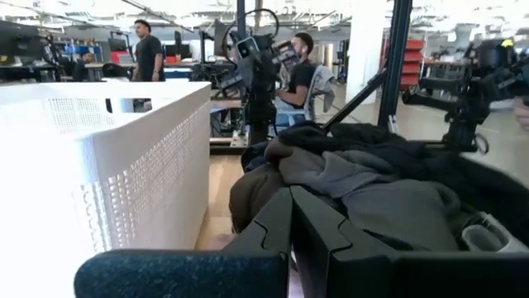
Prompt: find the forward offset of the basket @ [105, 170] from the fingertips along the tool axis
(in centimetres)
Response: 4 centimetres

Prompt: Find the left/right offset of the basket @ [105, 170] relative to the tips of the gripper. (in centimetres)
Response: Left by 10 centimetres

